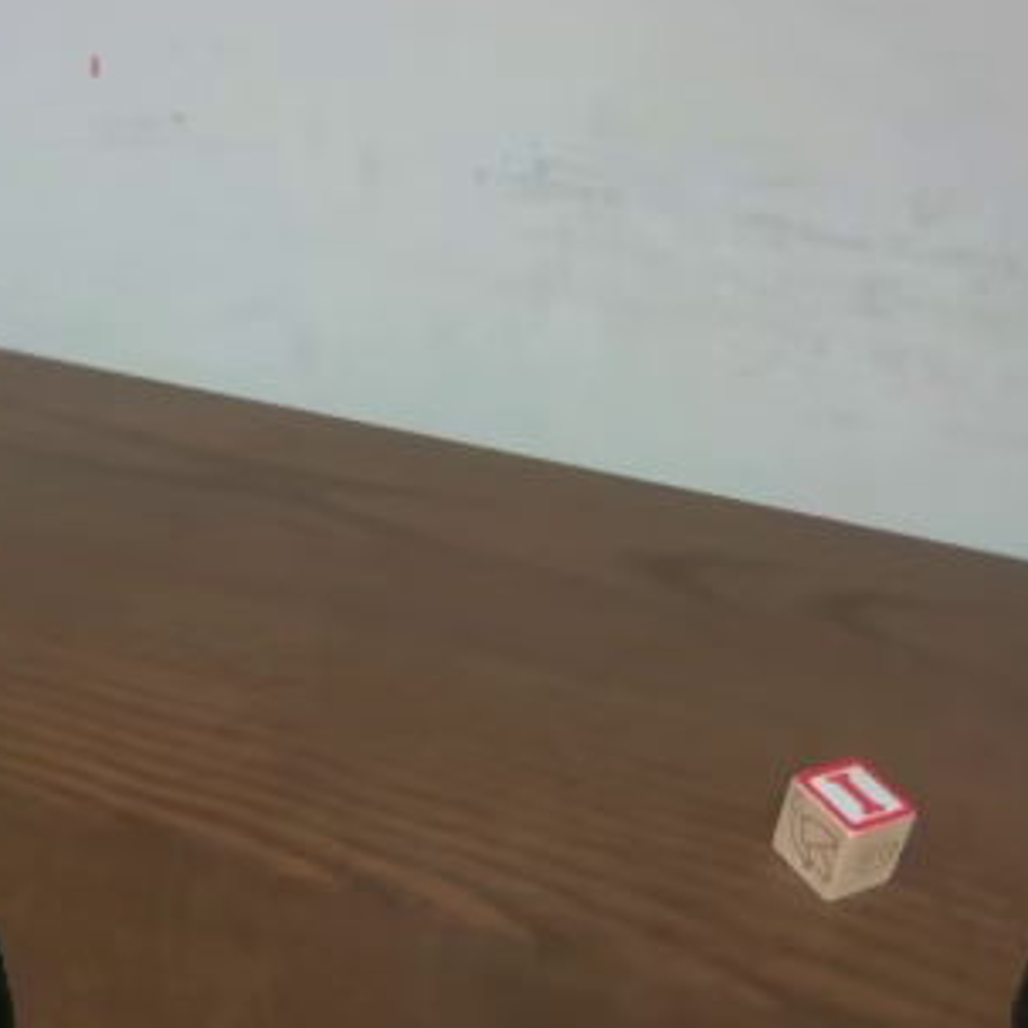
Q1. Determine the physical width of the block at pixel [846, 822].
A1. 4.2 cm

